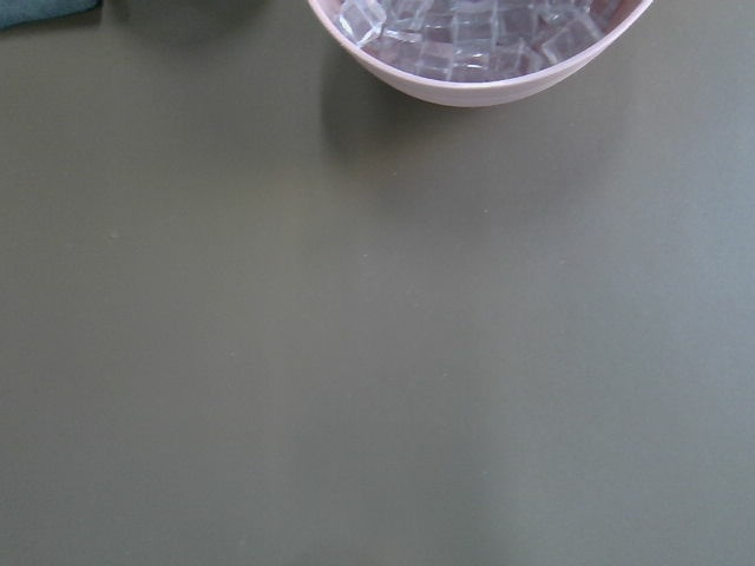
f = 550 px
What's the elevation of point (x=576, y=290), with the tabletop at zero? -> 0 millimetres.
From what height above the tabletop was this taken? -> 348 millimetres.
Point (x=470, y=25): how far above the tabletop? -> 37 millimetres.
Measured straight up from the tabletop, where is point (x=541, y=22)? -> 39 millimetres.
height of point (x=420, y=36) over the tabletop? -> 39 millimetres.
